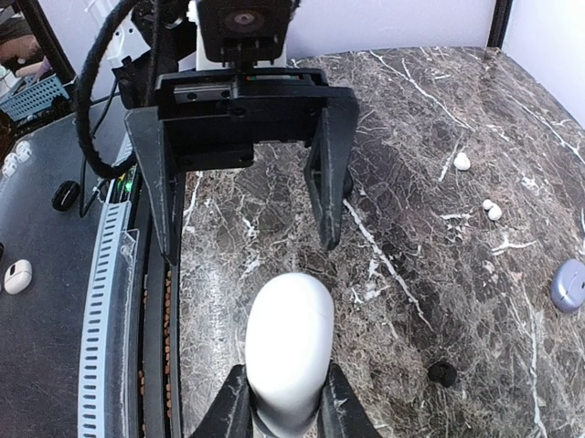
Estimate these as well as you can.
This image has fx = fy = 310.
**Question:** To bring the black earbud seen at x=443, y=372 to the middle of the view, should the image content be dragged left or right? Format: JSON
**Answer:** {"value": "left"}

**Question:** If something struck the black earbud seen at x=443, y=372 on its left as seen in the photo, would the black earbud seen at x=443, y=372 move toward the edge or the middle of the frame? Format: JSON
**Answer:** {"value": "the edge"}

